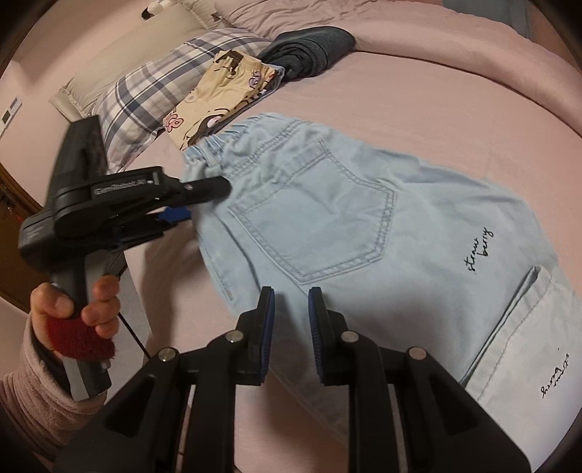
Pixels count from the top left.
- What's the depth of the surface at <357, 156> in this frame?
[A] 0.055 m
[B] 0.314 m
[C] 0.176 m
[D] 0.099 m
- [C]
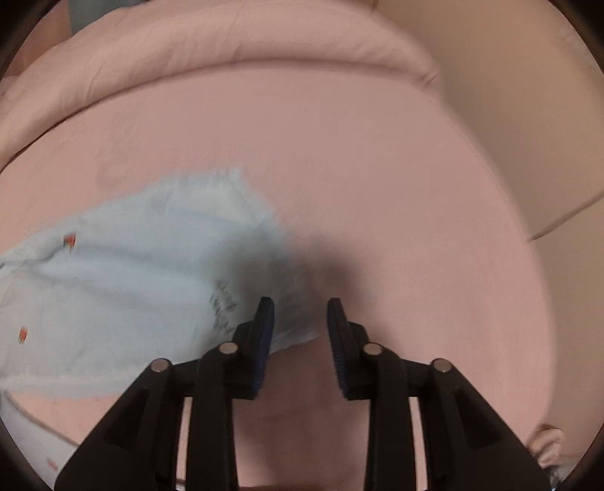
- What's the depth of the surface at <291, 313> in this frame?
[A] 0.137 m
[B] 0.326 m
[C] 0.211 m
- [A]
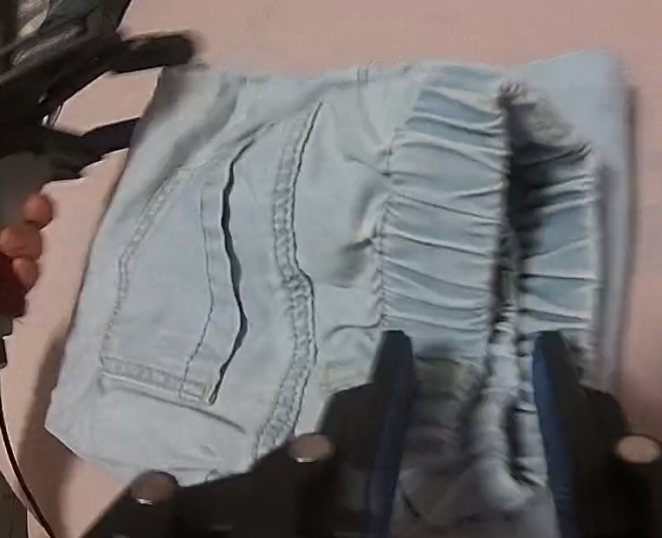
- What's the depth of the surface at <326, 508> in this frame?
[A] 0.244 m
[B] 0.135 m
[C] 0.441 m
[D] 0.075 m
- [D]
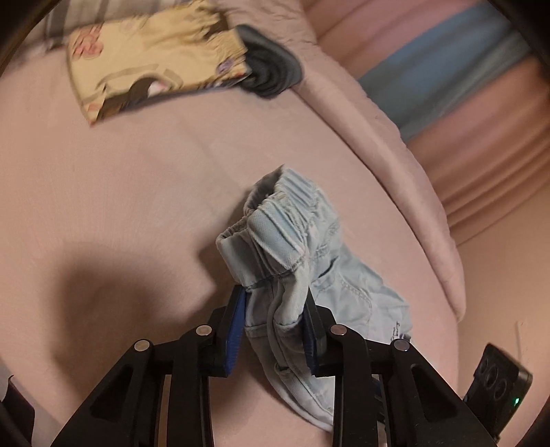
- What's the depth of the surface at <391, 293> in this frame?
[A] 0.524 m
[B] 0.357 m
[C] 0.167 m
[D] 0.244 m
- [D]
